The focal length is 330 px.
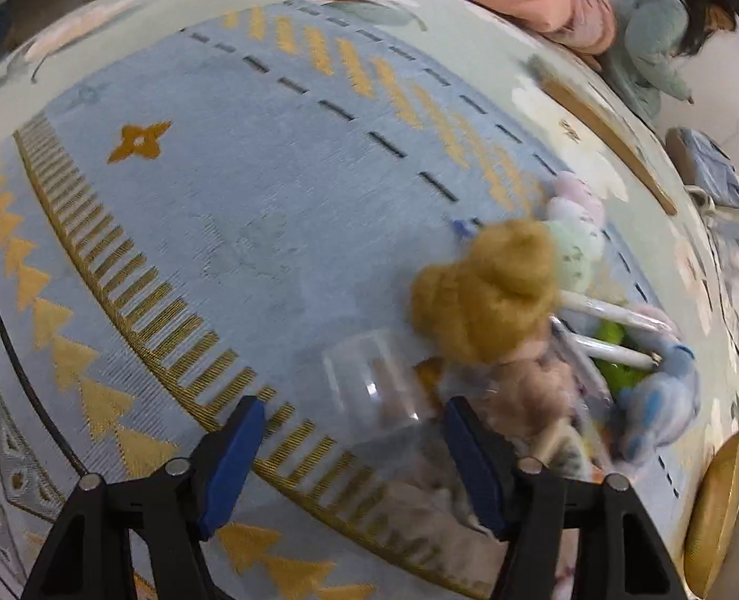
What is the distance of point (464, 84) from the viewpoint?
0.25 m

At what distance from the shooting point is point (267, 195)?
152 mm

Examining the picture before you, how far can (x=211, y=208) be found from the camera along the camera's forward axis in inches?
5.61

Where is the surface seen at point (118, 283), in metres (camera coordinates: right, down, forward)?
(-0.114, -0.009, 0.118)

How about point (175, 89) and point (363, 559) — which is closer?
point (363, 559)

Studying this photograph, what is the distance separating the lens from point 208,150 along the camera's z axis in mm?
153

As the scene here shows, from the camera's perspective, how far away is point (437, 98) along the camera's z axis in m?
0.22

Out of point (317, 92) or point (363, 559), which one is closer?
point (363, 559)

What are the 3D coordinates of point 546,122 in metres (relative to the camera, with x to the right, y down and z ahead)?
(0.189, -0.190, 0.274)

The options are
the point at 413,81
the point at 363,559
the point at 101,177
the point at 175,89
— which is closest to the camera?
the point at 363,559

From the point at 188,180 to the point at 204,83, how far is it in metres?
0.10

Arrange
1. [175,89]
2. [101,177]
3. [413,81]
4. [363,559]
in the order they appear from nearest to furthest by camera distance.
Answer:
[363,559] < [101,177] < [175,89] < [413,81]

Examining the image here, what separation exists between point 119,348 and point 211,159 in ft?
0.35

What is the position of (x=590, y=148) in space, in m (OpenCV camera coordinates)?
(0.265, -0.183, 0.295)

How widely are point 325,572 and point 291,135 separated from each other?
0.22 metres

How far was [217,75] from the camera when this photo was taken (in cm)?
17.7

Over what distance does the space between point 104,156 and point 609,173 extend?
0.47 metres

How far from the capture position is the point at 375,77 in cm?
21.3

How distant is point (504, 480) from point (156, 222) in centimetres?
17.3

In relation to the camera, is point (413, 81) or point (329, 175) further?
point (413, 81)

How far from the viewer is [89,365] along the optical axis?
0.10 m

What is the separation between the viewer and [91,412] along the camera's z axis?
0.309 feet

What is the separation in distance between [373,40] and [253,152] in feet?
0.65
